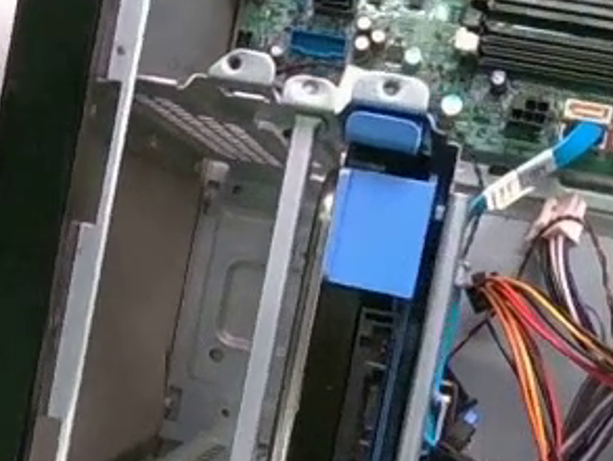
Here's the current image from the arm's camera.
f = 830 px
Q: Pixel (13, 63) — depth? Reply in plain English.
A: That's 18.3 centimeters.
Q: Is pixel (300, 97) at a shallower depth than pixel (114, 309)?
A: Yes
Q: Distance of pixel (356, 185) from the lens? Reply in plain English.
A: The camera is 18.9 centimeters from pixel (356, 185).
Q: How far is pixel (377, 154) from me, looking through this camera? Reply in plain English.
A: Somewhere near 19.3 centimeters.
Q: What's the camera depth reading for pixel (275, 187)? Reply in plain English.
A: 34.9 centimeters, roughly.
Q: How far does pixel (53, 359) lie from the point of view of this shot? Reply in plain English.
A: Looks like 18.4 centimeters.
